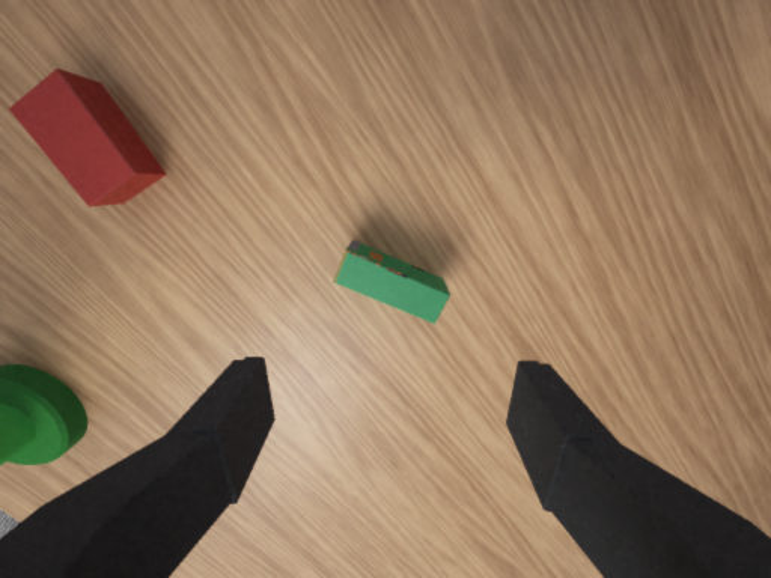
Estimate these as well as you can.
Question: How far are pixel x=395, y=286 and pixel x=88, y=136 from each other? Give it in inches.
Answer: 7

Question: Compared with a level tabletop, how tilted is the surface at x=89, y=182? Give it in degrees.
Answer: 0

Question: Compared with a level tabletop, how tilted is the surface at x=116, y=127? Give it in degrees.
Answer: 90

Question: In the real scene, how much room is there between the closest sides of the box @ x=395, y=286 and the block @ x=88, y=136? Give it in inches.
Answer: 5

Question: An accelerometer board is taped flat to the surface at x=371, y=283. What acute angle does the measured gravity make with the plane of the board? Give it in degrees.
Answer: 90

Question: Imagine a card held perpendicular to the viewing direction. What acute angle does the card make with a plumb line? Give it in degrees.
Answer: 70

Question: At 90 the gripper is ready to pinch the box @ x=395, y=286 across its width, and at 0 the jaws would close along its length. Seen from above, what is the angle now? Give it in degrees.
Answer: 23

